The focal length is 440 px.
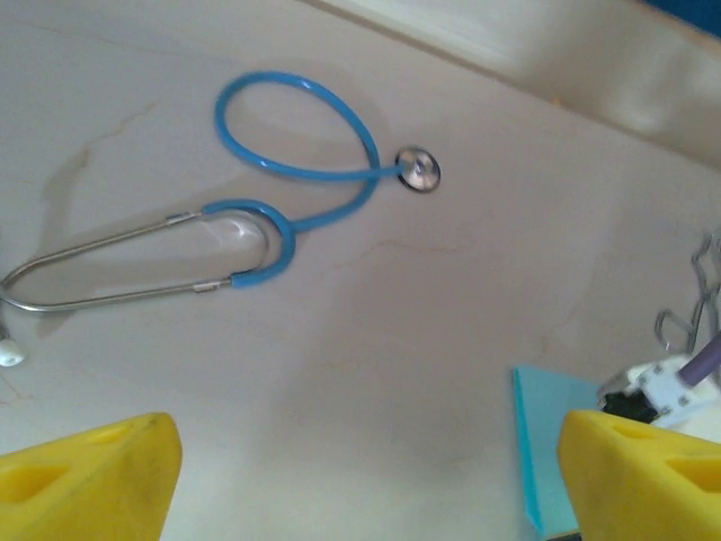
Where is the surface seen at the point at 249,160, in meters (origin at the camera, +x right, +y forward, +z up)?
(-0.087, 0.347, 0.086)

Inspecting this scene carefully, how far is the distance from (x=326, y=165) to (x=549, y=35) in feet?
1.110

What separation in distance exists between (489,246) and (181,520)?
0.307 metres

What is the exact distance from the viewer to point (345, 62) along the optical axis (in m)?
0.457

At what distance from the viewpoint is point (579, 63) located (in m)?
0.537

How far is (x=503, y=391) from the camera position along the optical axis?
0.326 metres

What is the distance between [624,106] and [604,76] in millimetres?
60

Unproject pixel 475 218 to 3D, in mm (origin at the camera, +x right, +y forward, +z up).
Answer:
(106, 408, 48)

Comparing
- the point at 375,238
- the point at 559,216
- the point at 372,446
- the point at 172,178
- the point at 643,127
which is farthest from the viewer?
the point at 643,127

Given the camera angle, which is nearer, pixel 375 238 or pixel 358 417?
pixel 358 417

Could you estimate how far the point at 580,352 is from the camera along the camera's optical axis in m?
0.371

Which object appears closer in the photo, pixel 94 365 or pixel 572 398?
pixel 94 365

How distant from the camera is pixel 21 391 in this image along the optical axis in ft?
0.745

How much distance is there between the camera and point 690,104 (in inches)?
22.24

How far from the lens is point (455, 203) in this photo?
1.339ft

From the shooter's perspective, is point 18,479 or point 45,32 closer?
point 18,479

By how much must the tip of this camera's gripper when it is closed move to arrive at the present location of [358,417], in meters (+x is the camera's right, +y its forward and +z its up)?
(-0.003, 0.187, -0.059)

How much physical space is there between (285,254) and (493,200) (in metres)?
0.223

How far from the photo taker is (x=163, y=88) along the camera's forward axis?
359 millimetres

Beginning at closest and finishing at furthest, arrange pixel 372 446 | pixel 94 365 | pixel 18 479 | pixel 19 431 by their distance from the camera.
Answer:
1. pixel 18 479
2. pixel 19 431
3. pixel 94 365
4. pixel 372 446

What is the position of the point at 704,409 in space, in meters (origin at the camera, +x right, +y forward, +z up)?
(0.157, 0.201, -0.064)

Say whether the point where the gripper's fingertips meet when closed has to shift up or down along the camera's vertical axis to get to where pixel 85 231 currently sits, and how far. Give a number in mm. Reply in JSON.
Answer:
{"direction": "up", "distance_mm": 59}

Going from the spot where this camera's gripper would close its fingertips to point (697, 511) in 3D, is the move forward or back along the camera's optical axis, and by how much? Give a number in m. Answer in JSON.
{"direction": "back", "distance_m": 0.037}

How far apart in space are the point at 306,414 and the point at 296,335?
5.1cm

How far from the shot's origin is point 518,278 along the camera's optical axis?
1.275 feet

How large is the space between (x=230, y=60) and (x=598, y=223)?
1.326 ft

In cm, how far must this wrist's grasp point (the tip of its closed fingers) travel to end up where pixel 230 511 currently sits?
18.1
